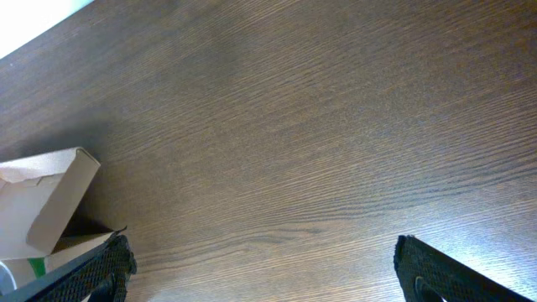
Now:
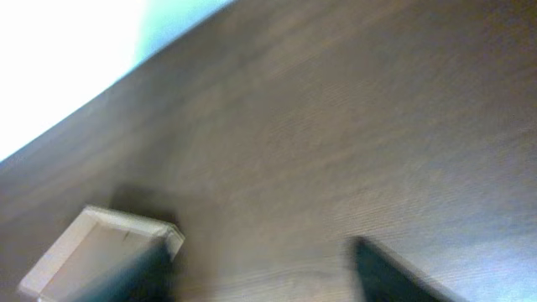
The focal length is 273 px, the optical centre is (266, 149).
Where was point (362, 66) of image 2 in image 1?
[321, 29]
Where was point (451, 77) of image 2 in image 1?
[404, 45]
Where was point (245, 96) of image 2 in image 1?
[196, 55]
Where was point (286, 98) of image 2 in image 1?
[241, 58]
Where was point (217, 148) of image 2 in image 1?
[165, 110]
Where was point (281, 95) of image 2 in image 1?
[236, 55]
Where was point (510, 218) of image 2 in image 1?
[444, 180]
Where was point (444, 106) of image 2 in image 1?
[395, 73]
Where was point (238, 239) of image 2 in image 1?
[187, 207]
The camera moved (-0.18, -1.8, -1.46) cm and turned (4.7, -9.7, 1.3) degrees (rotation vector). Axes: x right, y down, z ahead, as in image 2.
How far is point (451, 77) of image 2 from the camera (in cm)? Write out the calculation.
In image 1: (404, 45)
Lens distortion: small
Corrected for the turn = (404, 45) rotated by (-4.7, 9.7, -1.3) degrees = (460, 57)
Shift in y = 57 - 77 = -20 px
Pixels from centre = 57 - 149 = -92 px
Depth = (focal length · move down - pixels from centre · move ahead) / shift = (273 · (-1.8) - (-92) · (-1.46)) / (-20) = (-491.4 - 134.32) / (-20) = -625.72 / (-20) = 31.3 cm
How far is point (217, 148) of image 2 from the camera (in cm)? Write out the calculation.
In image 1: (165, 110)
Lens distortion: small
Corrected for the turn = (165, 110) rotated by (-4.7, 9.7, -1.3) degrees = (215, 136)
Shift in y = 136 - 148 = -12 px
Pixels from centre = 136 - 149 = -13 px
Depth = (focal length · move down - pixels from centre · move ahead) / shift = (273 · (-1.8) - (-13) · (-1.46)) / (-12) = (-491.4 - 18.98) / (-12) = -510.38 / (-12) = 42.5 cm
